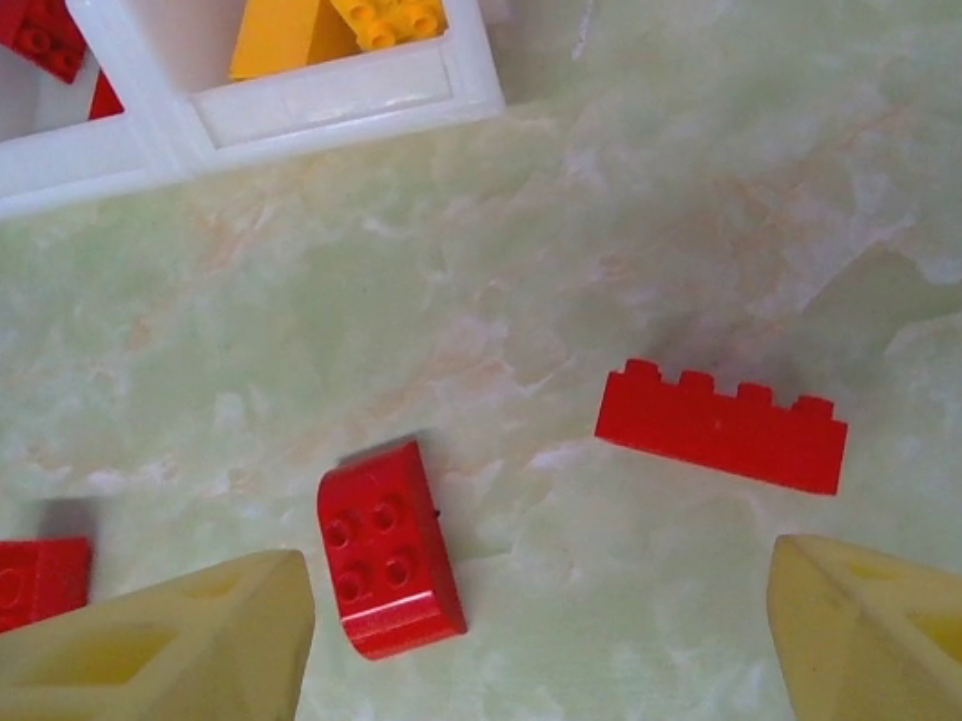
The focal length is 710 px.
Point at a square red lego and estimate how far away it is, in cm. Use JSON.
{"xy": [26, 584], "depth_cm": 24.3}
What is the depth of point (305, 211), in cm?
27.7
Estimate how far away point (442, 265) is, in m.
0.256
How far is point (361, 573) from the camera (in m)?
0.213
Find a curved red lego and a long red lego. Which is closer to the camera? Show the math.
Curved red lego: pixel (392, 549), depth ≈ 21.4 cm
Long red lego: pixel (721, 428), depth ≈ 18.8 cm
Comparison: 18.8 < 21.4
Answer: long red lego
